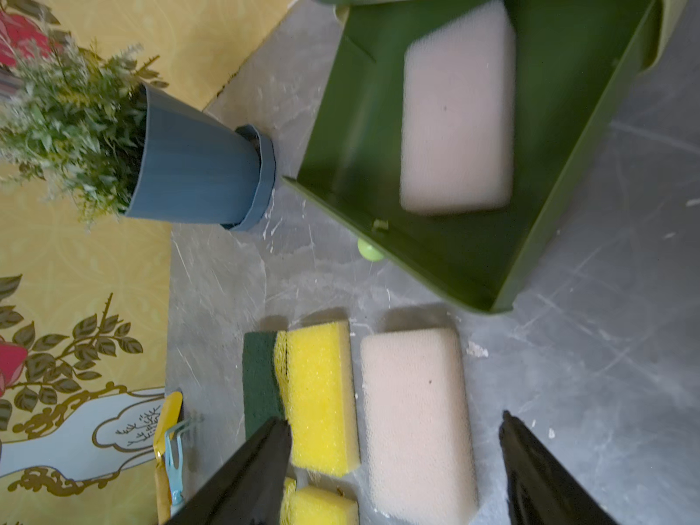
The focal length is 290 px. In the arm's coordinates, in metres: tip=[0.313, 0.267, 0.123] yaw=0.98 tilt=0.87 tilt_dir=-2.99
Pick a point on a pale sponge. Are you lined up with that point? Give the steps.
Pale sponge: pixel (419, 460)
Spot straight below the gripper: (506, 372)
Gap right in the image ≈ -0.051 m
Gap up in the image ≈ -0.056 m
Image right, in the arm's axes = (cos(yaw), sin(yaw)) = (cos(0.98), sin(0.98)) = (0.557, 0.830)
Image up, in the arm's axes = (-sin(yaw), cos(yaw)) = (-0.830, 0.557)
Move = gap right × image right + gap up × image up = -0.051 × (0.557, 0.830) + (-0.056) × (-0.830, 0.557) = (0.018, -0.074) m
New position = tip + move = (0.313, 0.267) + (0.018, -0.074) = (0.331, 0.193) m
Length of the move = √(0.018² + (-0.074)²) = 0.076 m
Lined up (within 0.02 m)? 0.076 ≥ 0.02, so no
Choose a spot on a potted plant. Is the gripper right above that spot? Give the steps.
Potted plant: pixel (122, 148)
Spot straight below the gripper: (506, 372)
Gap right in the image ≈ -0.316 m
Gap up in the image ≈ 0.181 m
Image right, in the arm's axes = (cos(yaw), sin(yaw)) = (cos(0.98), sin(0.98)) = (0.557, 0.830)
Image up, in the arm's axes = (-sin(yaw), cos(yaw)) = (-0.830, 0.557)
Move = gap right × image right + gap up × image up = -0.316 × (0.557, 0.830) + 0.181 × (-0.830, 0.557) = (-0.326, -0.161) m
New position = tip + move = (0.313, 0.267) + (-0.326, -0.161) = (-0.013, 0.106) m
Length of the move = √((-0.326)² + (-0.161)²) = 0.364 m
Lined up (within 0.02 m)? 0.364 ≥ 0.02, so no
